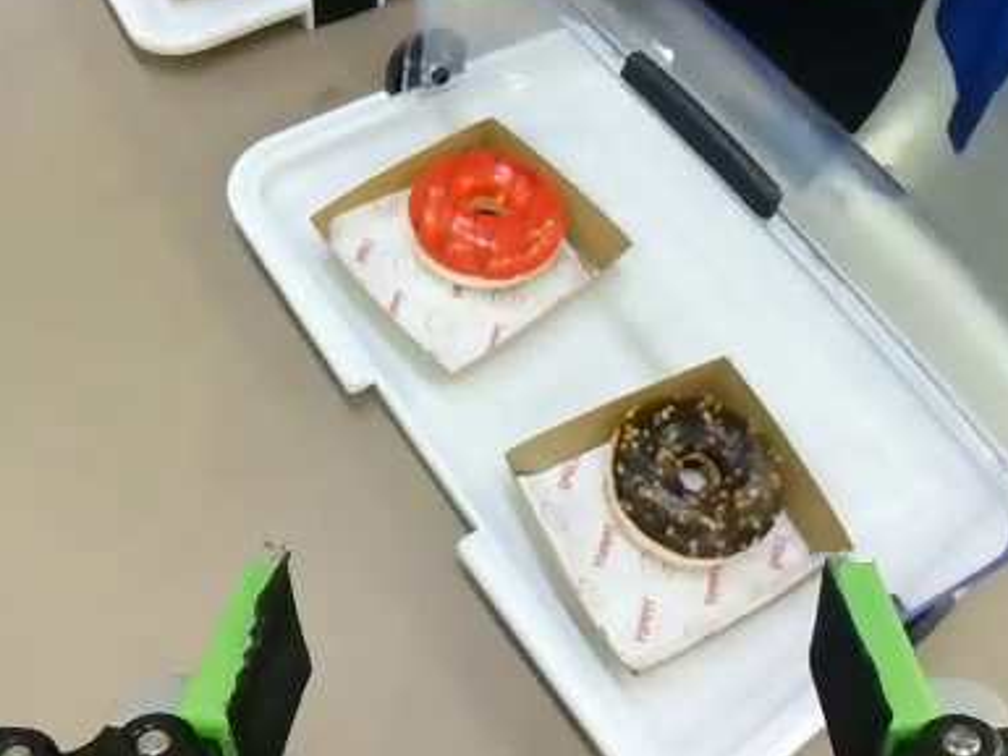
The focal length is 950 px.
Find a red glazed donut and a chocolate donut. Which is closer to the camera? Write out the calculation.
Red glazed donut: pixel (488, 215), depth ≈ 54.2 cm
Chocolate donut: pixel (697, 477), depth ≈ 48.3 cm
Depths: 48.3 < 54.2
Closer: chocolate donut
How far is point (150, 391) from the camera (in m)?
0.493
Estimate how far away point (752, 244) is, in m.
0.601
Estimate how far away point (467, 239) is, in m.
0.531
